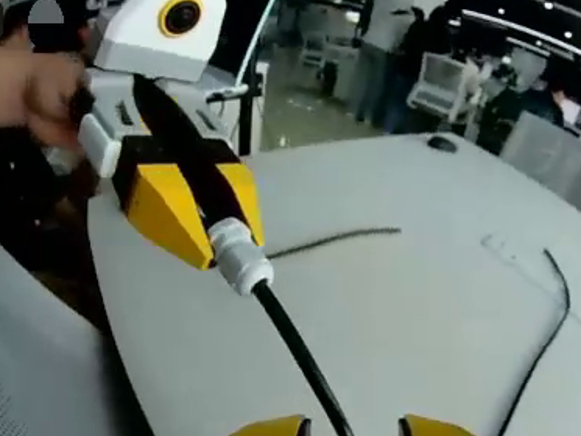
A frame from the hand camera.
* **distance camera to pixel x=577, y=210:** 30.4 inches.
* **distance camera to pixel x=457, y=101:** 99.7 inches.
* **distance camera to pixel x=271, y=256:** 17.4 inches.
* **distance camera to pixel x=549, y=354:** 12.4 inches.
